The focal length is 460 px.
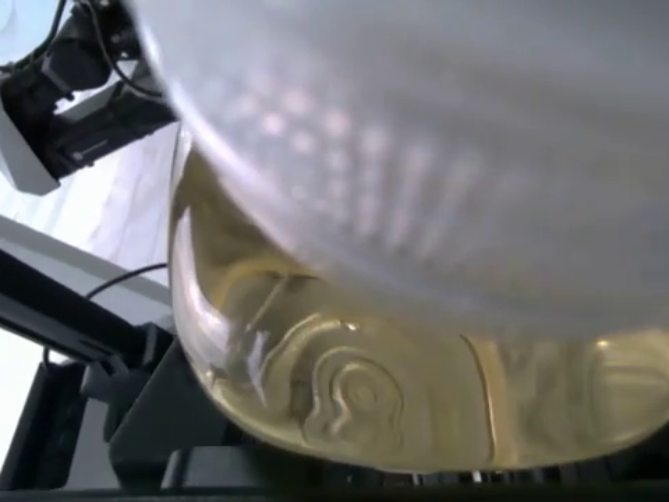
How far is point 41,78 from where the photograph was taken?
46.1 centimetres

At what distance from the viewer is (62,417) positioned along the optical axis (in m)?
0.414

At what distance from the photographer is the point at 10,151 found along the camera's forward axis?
49.7 centimetres

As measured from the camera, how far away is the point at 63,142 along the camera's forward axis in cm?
50.4

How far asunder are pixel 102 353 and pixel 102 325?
2.2cm

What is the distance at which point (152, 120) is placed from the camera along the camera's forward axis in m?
0.465

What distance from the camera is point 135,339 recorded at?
0.340 metres

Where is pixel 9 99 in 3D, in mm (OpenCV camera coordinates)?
(-337, -157, 474)

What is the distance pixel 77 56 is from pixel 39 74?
0.052 meters

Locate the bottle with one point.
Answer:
(435, 321)

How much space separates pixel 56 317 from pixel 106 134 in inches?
10.81

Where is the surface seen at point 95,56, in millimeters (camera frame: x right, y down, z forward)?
(-231, -188, 440)

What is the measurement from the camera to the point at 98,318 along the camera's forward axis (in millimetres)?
317

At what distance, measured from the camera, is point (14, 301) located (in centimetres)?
27.0
